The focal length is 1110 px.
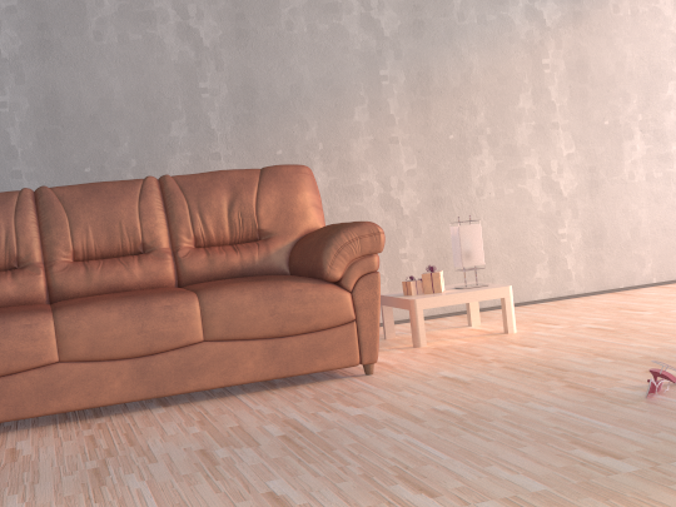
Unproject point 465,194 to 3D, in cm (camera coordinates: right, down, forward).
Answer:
(77, -35, 667)

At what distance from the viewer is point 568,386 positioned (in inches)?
154

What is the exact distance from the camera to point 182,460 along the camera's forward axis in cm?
348

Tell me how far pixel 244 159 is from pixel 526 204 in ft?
5.75

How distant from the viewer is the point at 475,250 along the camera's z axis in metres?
5.67

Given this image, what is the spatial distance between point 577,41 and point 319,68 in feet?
5.46

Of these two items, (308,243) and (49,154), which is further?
(49,154)

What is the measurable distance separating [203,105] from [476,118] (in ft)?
5.35

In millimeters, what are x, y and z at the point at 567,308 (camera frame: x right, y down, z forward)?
(1328, 318, 6335)

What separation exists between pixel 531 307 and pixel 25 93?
309 cm

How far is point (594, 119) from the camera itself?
689cm

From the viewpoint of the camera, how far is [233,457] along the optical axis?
3.42 m

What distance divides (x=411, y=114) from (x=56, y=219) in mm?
2354

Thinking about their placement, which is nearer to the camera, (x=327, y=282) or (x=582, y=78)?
(x=327, y=282)

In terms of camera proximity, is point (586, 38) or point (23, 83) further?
point (586, 38)

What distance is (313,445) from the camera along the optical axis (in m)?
3.46

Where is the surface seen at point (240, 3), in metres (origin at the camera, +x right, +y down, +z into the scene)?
(-0.53, -1.39, 6.31)

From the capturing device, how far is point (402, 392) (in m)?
4.21

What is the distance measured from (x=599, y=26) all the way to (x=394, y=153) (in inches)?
61.9

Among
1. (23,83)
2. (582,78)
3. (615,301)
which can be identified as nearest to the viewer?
(23,83)

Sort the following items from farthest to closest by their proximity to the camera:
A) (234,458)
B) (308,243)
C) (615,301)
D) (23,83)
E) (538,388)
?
(615,301) → (23,83) → (308,243) → (538,388) → (234,458)

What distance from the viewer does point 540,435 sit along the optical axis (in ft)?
10.5

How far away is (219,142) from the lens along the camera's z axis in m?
6.29
